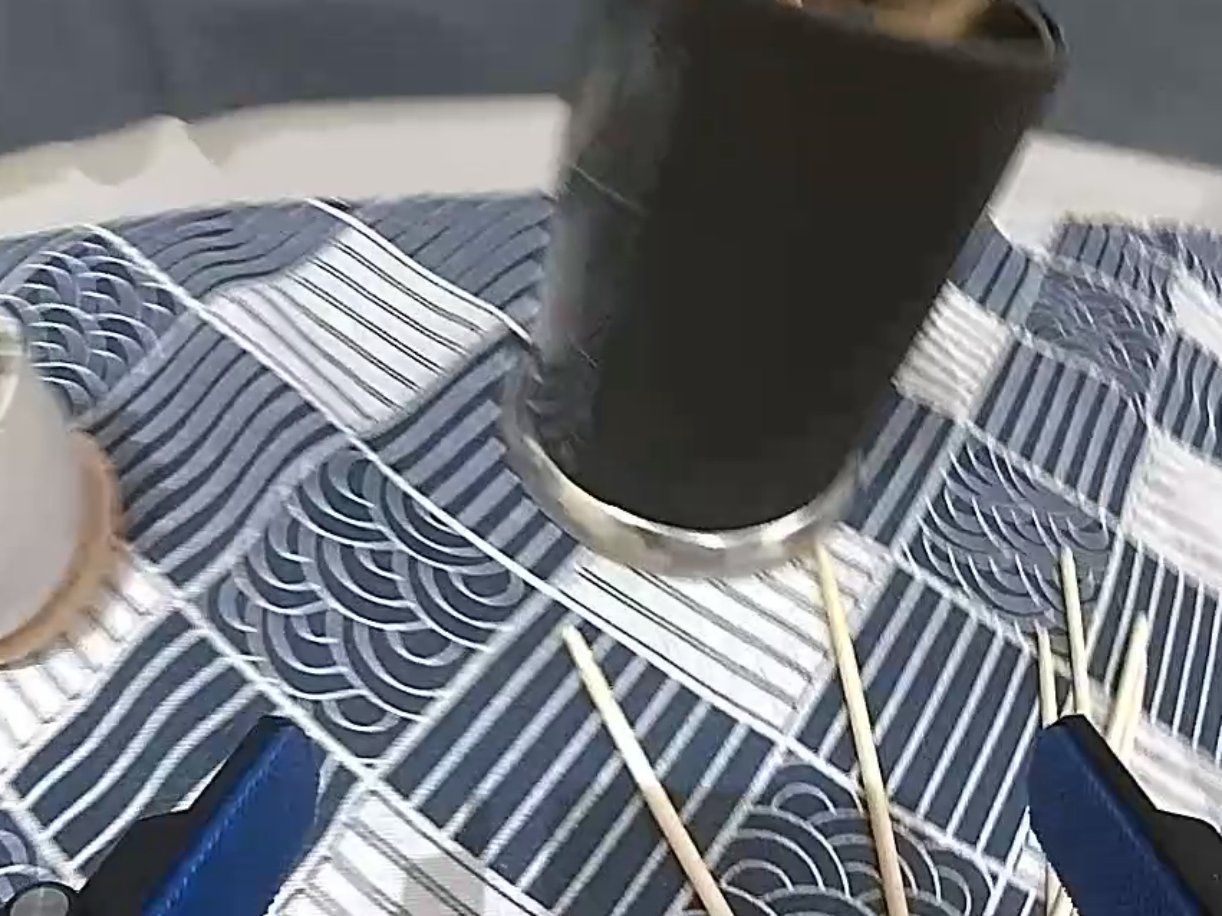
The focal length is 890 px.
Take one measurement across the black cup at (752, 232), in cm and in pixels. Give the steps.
Real span ≈ 9.1 cm
Edges: (556, 195), (950, 271)
Apparent span = √((950 − 556)² + (271 − 195)²) = 401 px
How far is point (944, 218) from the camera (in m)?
0.175
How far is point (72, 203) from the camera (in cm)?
33.4
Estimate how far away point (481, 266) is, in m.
0.311
